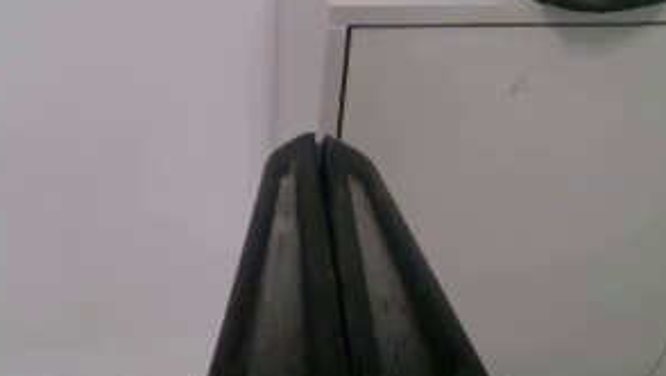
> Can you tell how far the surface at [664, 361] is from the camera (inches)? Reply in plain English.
The estimated depth of the surface at [664, 361] from the camera is 20.4 in.
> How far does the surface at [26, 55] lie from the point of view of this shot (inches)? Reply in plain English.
The scene depth at the surface at [26, 55] is 22.8 in.
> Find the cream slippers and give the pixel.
This photo doesn't show any cream slippers.
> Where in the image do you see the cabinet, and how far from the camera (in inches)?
[558, 184], 15.4 in
